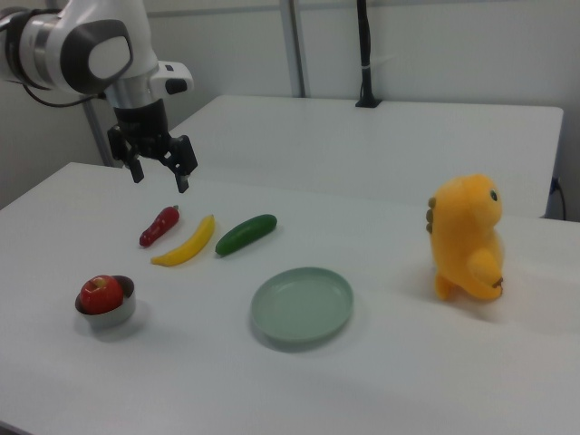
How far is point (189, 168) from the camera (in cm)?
89.0
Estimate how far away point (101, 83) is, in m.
0.715
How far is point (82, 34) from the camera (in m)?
0.679
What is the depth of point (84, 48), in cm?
67.9
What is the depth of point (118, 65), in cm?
72.4
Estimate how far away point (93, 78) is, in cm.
70.0
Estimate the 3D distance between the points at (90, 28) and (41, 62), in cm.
7.4
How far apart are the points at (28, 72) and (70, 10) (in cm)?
9.7
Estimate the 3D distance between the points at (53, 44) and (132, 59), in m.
0.119
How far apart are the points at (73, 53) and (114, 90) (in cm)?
12.3
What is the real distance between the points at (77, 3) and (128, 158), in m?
0.285
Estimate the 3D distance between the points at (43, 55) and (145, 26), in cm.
15.1
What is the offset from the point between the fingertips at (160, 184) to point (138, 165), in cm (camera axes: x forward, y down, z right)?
0.1, -3.3, -3.9
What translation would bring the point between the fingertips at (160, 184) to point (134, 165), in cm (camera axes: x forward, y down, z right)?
-0.8, -3.2, -4.3
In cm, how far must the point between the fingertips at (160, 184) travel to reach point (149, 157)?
6.4
